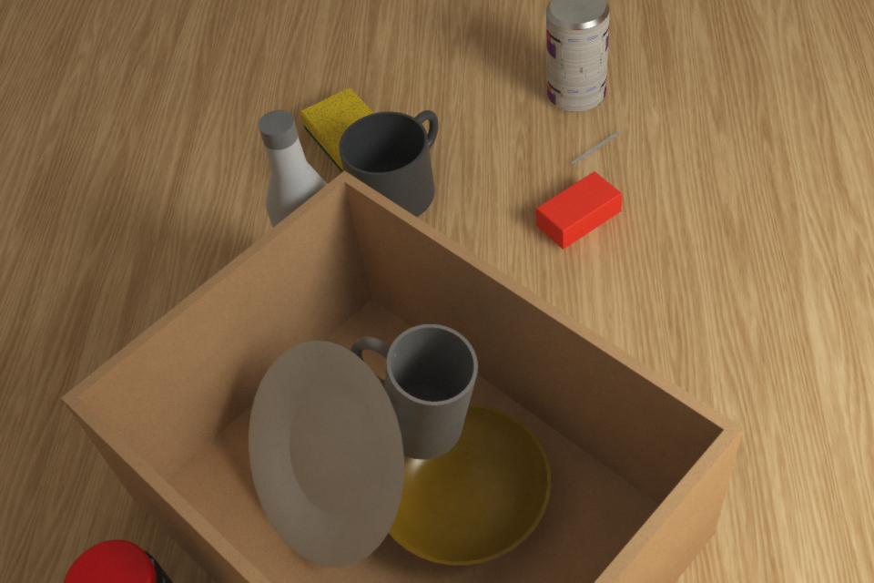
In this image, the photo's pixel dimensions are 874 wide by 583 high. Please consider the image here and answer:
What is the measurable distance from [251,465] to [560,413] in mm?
271

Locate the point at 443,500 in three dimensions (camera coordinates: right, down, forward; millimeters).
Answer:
(6, 177, 884)

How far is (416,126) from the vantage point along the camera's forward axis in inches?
42.41

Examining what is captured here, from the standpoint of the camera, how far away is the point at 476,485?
890 mm

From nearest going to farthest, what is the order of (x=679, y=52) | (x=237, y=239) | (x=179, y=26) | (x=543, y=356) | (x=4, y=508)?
(x=543, y=356) < (x=4, y=508) < (x=237, y=239) < (x=679, y=52) < (x=179, y=26)

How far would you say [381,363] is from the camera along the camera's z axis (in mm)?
981

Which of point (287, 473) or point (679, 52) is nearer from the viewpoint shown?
point (287, 473)

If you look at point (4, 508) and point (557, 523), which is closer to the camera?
point (557, 523)

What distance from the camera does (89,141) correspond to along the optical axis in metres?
1.214

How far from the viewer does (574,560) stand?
84.5 cm

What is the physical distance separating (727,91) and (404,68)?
0.374 meters

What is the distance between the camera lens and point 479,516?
2.861 feet

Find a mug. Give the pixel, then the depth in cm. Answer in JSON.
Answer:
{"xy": [391, 152], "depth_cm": 112.9}

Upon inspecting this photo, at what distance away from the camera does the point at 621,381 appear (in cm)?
77.7

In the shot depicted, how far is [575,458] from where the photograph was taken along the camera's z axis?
2.957 feet

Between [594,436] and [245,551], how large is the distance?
0.309 metres

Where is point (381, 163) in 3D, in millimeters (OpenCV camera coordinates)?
(-60, -140, 1140)

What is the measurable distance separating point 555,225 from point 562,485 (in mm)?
272
